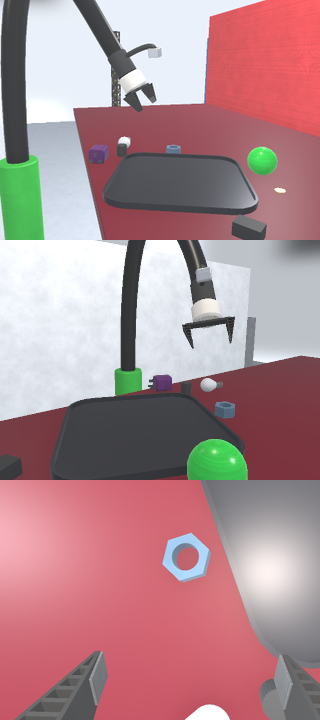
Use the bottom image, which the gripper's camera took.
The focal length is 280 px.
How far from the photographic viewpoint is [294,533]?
24.2cm

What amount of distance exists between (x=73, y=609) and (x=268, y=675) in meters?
0.206

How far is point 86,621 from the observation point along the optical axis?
0.301m

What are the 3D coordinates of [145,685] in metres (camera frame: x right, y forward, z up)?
(-0.014, 0.283, -0.084)

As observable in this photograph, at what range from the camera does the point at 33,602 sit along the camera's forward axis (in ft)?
1.043

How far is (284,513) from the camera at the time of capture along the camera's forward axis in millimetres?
245

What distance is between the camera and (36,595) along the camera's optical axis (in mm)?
317

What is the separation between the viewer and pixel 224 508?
259 millimetres

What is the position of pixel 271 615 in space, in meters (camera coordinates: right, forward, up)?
(0.102, 0.247, -0.014)

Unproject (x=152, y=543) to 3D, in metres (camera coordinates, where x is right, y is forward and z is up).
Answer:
(-0.007, 0.282, 0.056)

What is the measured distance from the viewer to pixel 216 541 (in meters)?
0.264

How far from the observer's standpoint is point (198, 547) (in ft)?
0.816

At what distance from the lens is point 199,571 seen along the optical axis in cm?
24.8
